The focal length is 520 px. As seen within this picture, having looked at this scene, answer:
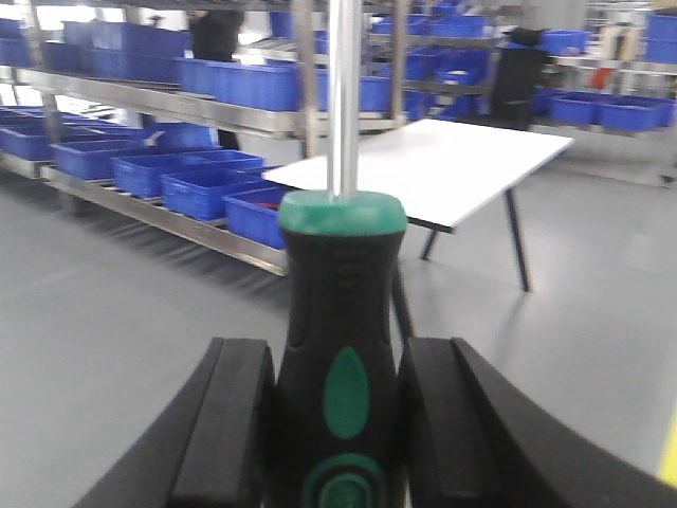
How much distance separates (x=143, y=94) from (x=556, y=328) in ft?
6.34

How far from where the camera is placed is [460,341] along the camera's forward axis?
0.367 ft

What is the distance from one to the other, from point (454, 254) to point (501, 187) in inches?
48.55

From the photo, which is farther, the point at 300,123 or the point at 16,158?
the point at 16,158

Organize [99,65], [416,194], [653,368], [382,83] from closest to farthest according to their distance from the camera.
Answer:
[416,194]
[653,368]
[382,83]
[99,65]

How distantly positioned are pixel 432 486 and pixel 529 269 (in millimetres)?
2712

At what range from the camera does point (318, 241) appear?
0.337ft

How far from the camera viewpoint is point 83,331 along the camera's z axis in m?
2.13

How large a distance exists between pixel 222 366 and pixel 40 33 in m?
3.31

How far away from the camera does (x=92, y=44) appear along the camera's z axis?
118.10 inches

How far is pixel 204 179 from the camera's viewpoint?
2613 mm

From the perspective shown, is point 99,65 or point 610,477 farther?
point 99,65

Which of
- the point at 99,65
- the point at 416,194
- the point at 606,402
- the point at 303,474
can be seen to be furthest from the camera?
the point at 99,65

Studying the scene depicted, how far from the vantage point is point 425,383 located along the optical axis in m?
0.10

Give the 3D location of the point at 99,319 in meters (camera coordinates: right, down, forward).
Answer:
(-0.990, 0.341, 2.213)

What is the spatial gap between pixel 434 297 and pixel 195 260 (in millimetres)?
1233

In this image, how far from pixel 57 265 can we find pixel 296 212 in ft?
9.60

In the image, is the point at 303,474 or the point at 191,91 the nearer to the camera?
the point at 303,474

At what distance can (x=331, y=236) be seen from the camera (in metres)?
0.10

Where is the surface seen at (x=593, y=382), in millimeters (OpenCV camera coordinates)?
(897, 505, 1838)

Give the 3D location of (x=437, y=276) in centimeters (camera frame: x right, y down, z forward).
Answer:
(49.1, 19.0, 254.5)

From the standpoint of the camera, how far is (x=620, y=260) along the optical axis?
2707 millimetres

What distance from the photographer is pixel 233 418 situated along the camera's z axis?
83 millimetres
